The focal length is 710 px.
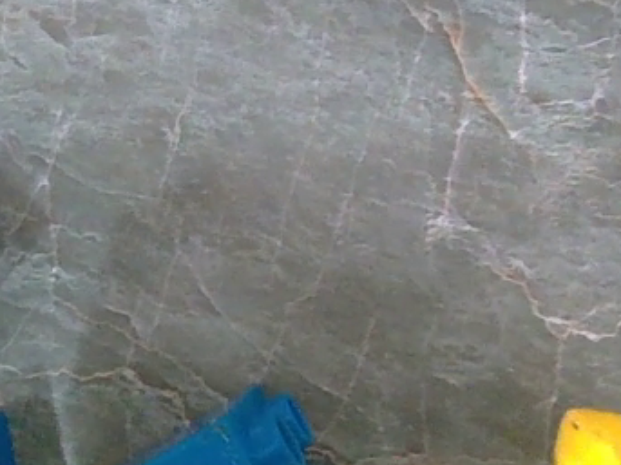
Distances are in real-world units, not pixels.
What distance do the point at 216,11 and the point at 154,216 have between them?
4.0 cm

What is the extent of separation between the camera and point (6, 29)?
0.133 m

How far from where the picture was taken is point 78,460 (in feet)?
0.417

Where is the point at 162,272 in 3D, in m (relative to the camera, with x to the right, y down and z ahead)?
(-0.027, 0.007, 0.128)

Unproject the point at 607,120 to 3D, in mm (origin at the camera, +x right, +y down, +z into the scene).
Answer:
(51, -20, 125)

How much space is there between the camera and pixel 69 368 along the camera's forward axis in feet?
0.421

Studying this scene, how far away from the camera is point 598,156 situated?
0.124 metres

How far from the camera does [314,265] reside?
0.415 ft

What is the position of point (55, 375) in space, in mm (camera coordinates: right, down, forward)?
(-47, 26, 128)

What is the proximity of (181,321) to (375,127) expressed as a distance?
4.9 cm

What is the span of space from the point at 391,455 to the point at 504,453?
0.018 m

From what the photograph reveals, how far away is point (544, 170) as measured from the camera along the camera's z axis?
0.125 meters

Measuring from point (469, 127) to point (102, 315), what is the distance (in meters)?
0.074

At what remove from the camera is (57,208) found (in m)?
0.130

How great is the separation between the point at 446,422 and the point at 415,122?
52 mm

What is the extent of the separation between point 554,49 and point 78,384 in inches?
4.11

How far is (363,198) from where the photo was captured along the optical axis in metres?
0.127

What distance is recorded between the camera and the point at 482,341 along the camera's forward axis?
12.4 cm
